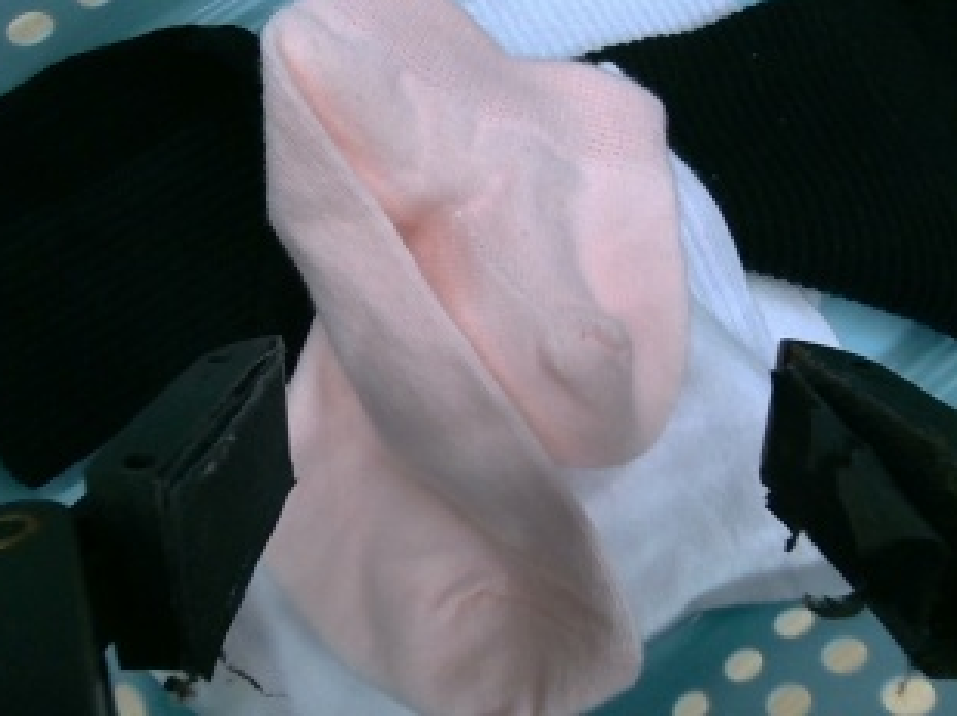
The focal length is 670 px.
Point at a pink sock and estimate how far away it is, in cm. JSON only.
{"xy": [475, 212], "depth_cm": 11.5}
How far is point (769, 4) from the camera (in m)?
0.161
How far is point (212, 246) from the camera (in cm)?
14.8
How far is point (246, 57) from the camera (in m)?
0.137
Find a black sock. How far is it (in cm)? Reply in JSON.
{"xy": [60, 246], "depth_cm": 14.4}
